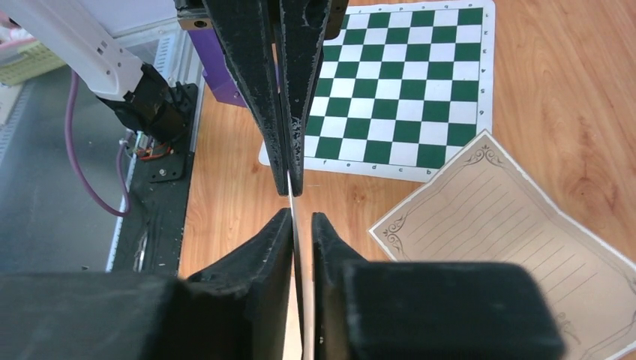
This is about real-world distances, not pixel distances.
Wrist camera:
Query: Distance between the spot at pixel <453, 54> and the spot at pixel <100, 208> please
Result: 64.3cm
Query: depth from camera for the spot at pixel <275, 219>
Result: 13.2cm
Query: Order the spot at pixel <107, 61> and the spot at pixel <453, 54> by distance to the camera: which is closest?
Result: The spot at pixel <107, 61>
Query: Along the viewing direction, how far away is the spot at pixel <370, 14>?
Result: 57.9cm
